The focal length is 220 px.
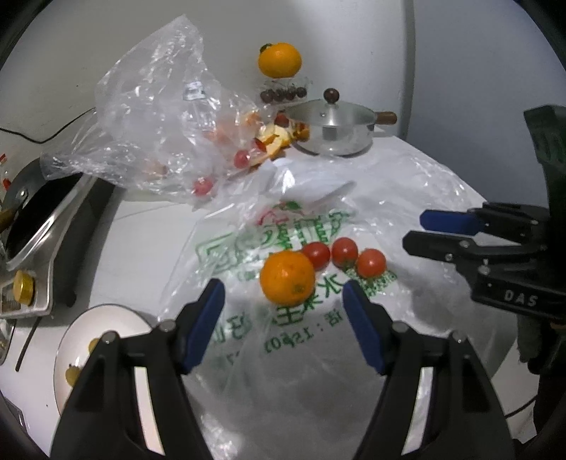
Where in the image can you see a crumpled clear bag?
[152,106]

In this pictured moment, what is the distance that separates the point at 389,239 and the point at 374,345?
0.538 ft

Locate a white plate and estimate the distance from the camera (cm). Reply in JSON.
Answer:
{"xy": [105, 318], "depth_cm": 14.4}

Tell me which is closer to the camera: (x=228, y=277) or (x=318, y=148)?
(x=228, y=277)

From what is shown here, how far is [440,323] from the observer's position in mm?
141

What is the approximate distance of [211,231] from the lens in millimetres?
188

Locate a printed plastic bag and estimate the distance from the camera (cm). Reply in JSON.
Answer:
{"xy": [248, 339], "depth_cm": 15.8}

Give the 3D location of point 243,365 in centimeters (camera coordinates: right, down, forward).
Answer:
(-2.9, 10.6, 14.2)

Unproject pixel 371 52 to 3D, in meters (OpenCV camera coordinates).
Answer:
(0.297, -0.580, 0.494)

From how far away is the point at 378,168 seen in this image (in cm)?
20.7

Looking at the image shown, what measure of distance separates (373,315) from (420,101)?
0.601 m

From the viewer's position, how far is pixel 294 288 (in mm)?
154

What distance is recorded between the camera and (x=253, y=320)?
0.557ft

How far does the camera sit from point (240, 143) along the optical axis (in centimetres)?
29.9

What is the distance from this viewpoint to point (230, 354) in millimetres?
149

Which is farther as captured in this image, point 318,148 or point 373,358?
point 318,148

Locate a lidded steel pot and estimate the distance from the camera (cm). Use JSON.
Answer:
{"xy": [332, 127], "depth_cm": 30.1}

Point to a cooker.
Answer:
(39, 219)

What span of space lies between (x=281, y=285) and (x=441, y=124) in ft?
1.835

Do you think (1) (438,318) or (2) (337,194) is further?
(2) (337,194)

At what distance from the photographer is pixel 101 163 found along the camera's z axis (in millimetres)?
249

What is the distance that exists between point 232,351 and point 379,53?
2.822ft
